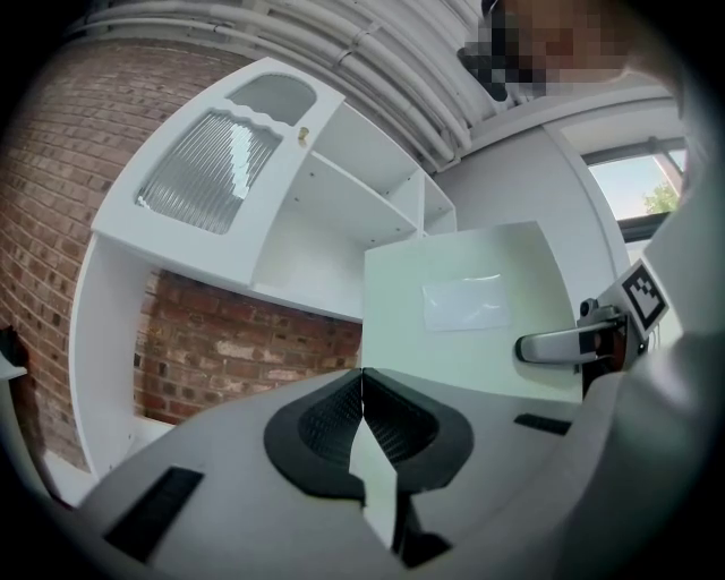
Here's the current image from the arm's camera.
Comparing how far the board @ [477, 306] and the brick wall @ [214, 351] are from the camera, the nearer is the board.
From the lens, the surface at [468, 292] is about 0.158 meters away.
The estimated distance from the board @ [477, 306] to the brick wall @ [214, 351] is 0.640 meters.
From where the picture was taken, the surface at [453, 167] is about 1.258 meters away.
